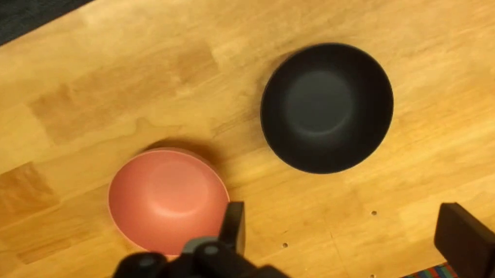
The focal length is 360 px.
The black bowl at <327, 100> is approximately 176 mm in width.
The real-world width of the peach bowl at <167, 191> is close to 168 mm.
Straight-line distance, the black bowl at <327, 100> to the peach bowl at <167, 191>: 284 mm.
